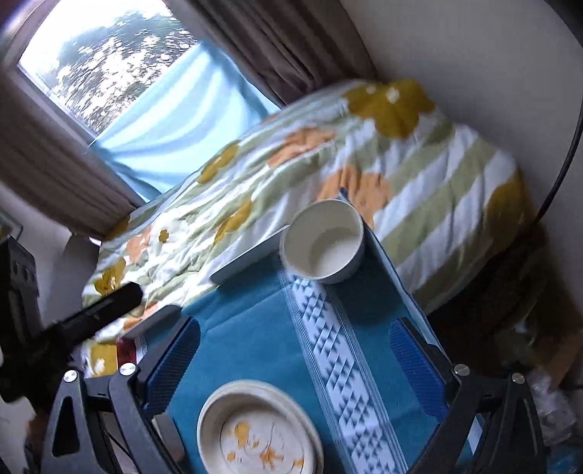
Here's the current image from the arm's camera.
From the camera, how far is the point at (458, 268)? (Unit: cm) Looks like 44.0 cm.
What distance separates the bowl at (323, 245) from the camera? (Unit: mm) 334 mm or so.
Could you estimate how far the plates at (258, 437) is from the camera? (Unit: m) It's roughly 0.221 m from the lens.
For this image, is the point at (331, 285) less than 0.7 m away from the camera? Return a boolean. True
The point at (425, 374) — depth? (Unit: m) It's roughly 0.070 m from the lens.
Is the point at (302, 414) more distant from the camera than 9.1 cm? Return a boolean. True
